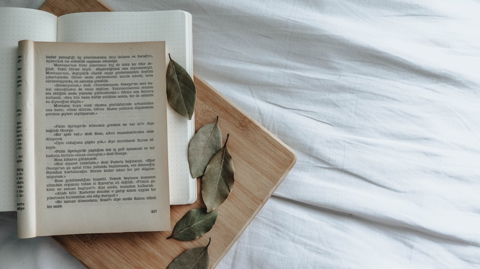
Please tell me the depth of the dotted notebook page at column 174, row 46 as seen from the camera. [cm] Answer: Estimated at 55.5 cm.
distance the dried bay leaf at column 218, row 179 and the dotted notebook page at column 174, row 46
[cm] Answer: Approximately 15.2 cm.
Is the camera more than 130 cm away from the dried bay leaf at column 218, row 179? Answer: Nope
